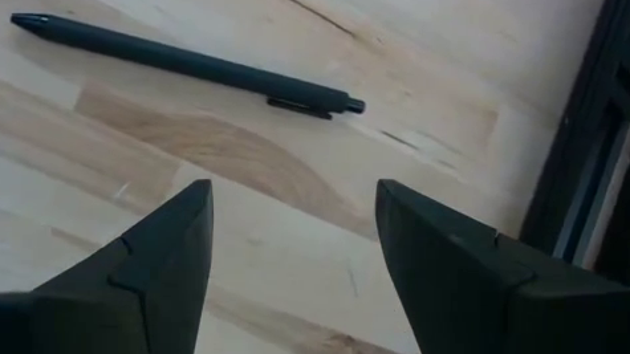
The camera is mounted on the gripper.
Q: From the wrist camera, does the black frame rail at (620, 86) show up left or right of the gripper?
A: Pretty sure it's right.
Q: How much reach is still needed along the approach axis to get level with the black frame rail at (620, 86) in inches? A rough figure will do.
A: The black frame rail at (620, 86): 4 inches.
